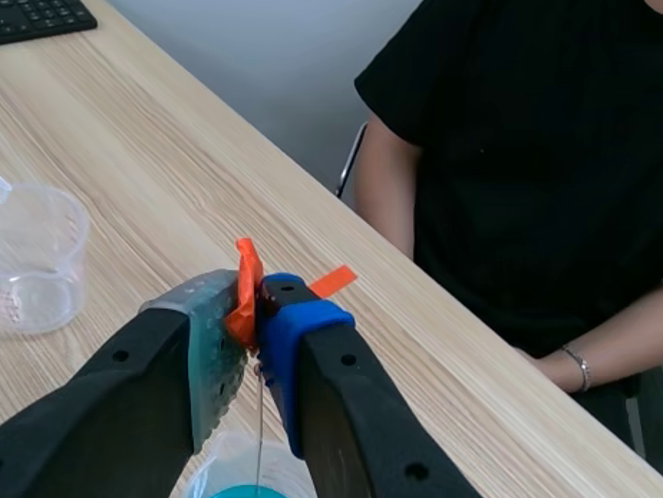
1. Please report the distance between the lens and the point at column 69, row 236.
Around 17.4 in.
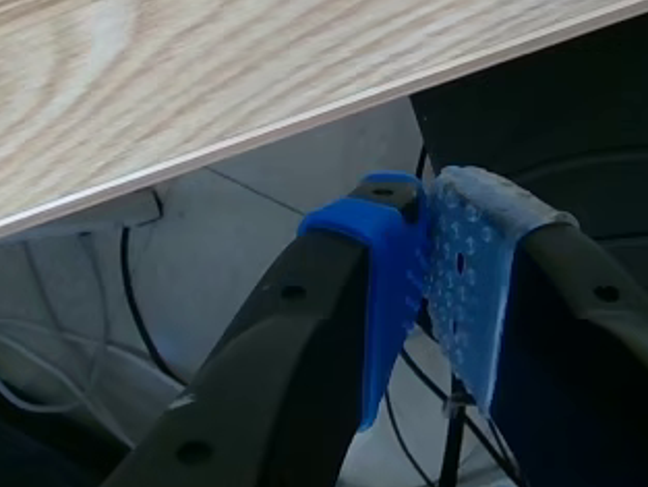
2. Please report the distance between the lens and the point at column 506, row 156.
Around 14.3 in.
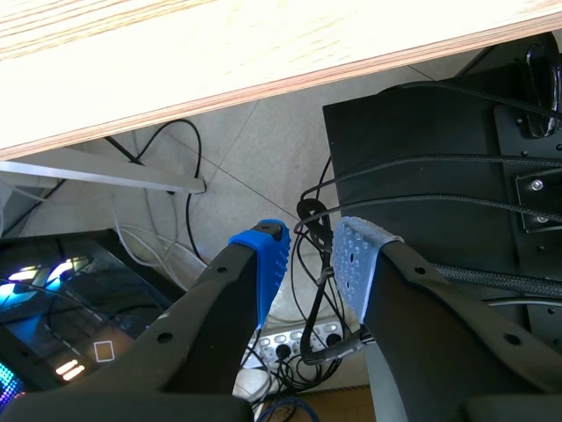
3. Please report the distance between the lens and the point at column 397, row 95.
Around 13.6 in.
